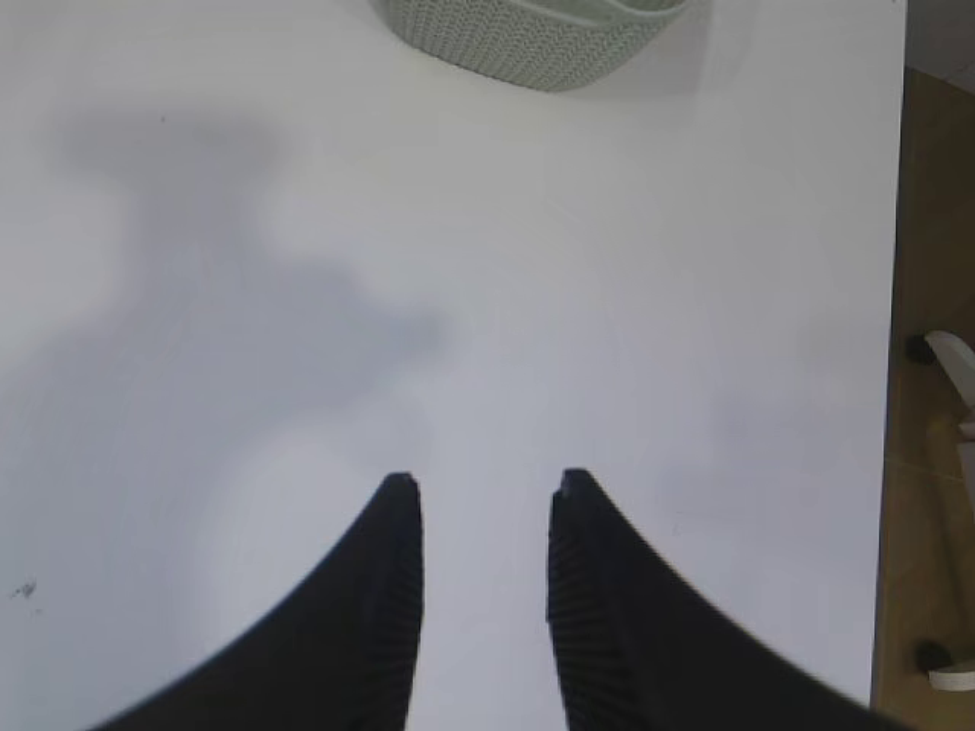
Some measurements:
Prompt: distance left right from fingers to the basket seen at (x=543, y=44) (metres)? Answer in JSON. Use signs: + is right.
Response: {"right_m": 0.032}

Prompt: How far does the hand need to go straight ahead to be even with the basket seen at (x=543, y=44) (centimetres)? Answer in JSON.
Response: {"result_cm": 26.7}

